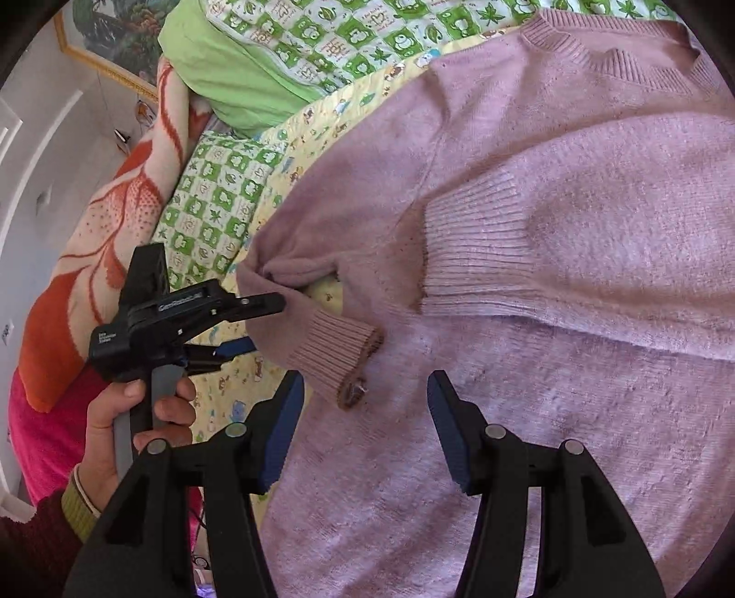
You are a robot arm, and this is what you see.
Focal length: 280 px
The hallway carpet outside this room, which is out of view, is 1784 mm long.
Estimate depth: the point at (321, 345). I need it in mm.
184

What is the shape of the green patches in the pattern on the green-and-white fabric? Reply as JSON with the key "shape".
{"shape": "square"}

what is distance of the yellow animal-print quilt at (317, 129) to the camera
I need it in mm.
338

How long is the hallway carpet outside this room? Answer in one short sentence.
The hallway carpet is 1784 mm long.

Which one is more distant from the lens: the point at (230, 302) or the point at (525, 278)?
point at (230, 302)

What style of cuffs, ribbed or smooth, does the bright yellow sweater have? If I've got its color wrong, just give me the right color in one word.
Pink

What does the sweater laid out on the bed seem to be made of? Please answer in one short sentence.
It seems to be made of a soft knitted yarn.

